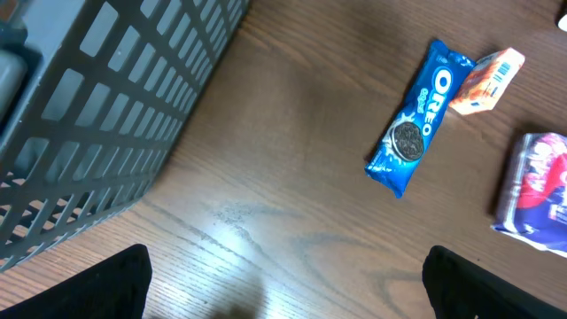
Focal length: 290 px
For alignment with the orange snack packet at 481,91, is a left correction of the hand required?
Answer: nope
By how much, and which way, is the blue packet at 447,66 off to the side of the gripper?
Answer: right: 0.20 m
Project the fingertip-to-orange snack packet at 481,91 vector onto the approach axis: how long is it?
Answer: 0.25 m
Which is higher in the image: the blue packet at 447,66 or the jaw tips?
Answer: the blue packet at 447,66
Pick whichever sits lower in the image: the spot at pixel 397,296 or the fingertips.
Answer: the spot at pixel 397,296
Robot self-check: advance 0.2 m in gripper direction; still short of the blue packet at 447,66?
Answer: yep
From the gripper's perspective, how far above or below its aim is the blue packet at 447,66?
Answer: up: 0.02 m
